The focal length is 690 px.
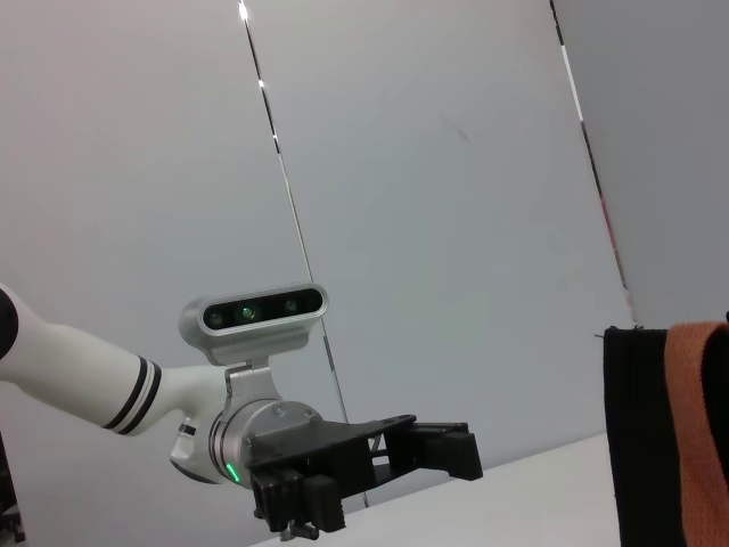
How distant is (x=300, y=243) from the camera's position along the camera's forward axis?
2.782 feet

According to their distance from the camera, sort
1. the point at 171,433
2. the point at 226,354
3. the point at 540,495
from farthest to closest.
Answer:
1. the point at 171,433
2. the point at 540,495
3. the point at 226,354

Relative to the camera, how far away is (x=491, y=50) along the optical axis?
903 millimetres

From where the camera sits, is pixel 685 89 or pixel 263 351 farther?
pixel 685 89

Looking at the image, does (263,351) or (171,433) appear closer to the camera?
(263,351)

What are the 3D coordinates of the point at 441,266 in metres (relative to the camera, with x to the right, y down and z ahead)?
(0.088, -0.012, 0.874)

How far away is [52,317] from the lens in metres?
0.80

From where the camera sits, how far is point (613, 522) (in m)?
0.61

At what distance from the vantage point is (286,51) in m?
0.87

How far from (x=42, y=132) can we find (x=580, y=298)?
690 mm

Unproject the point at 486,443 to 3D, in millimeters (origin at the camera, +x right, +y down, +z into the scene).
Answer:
(144, 211, 866)

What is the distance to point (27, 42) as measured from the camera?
822 millimetres

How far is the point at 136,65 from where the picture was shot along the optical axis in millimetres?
840

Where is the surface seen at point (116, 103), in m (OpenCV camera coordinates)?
(-0.305, -0.206, 0.832)

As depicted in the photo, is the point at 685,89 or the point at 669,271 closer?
the point at 685,89

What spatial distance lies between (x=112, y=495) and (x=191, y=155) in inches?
15.90

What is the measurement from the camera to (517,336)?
2.896 ft

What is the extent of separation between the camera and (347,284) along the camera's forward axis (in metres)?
0.85

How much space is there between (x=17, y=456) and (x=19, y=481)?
27mm

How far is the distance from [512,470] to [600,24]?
54.6 cm

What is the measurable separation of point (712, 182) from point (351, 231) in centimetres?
40.5

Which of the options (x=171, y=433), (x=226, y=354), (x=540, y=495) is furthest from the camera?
(x=171, y=433)

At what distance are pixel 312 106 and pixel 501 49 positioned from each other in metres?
0.26
